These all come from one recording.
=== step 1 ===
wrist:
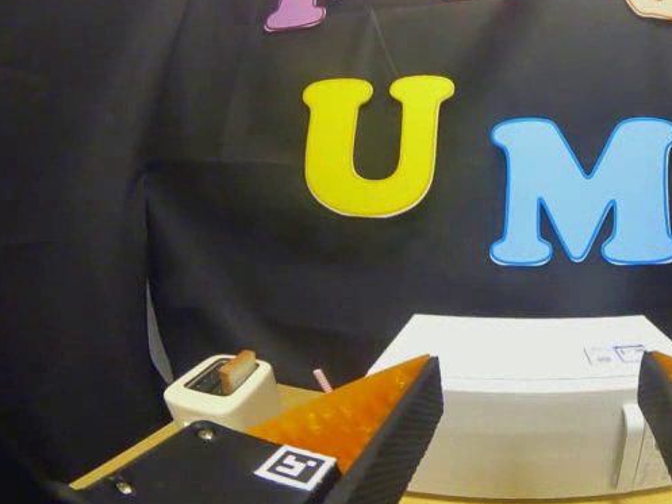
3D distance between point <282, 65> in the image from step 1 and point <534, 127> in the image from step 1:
585 mm
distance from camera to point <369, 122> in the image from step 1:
842 mm
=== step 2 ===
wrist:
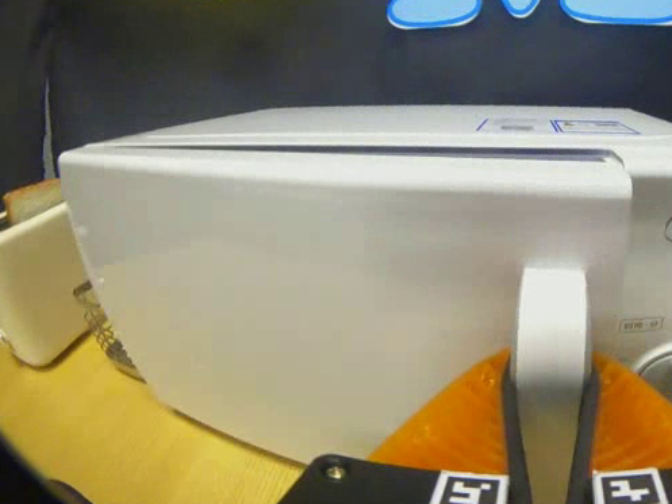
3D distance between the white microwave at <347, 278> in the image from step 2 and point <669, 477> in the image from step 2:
120 mm
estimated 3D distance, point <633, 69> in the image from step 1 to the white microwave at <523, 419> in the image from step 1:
719 mm
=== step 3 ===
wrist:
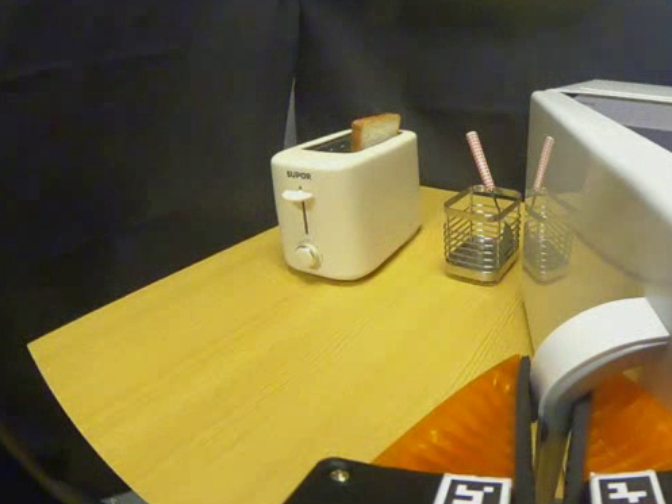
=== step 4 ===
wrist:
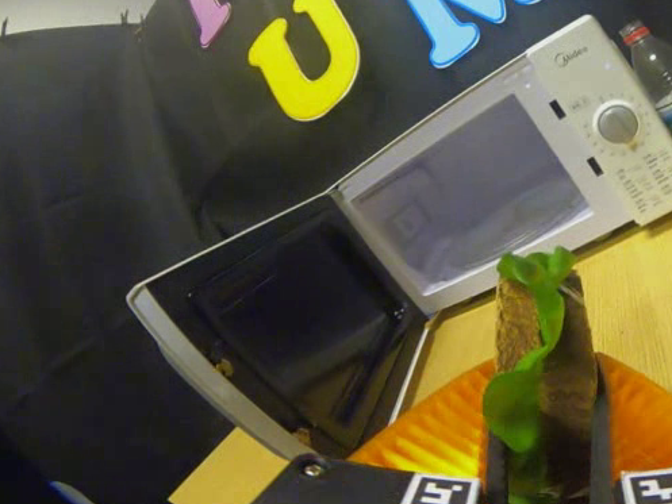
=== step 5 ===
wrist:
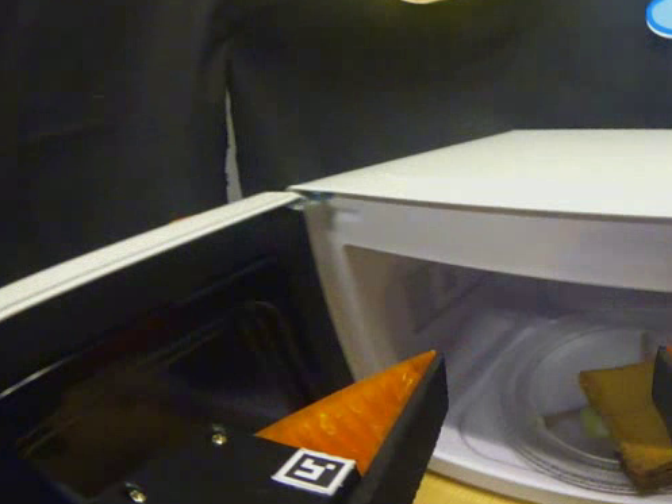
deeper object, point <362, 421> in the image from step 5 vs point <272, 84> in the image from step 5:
point <272, 84> in the image from step 5
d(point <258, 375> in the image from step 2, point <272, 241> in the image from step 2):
90 mm
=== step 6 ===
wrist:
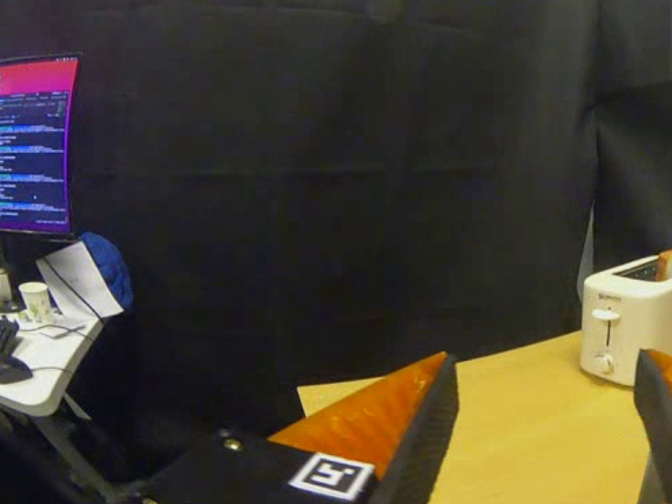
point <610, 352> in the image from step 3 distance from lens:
95 mm
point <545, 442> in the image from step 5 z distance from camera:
243 mm
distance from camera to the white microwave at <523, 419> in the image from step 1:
446 mm
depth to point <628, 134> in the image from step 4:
321 mm
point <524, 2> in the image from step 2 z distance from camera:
372 mm
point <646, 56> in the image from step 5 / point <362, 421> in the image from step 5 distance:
426 mm
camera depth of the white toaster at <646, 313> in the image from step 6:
420 mm
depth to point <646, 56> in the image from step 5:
300 mm
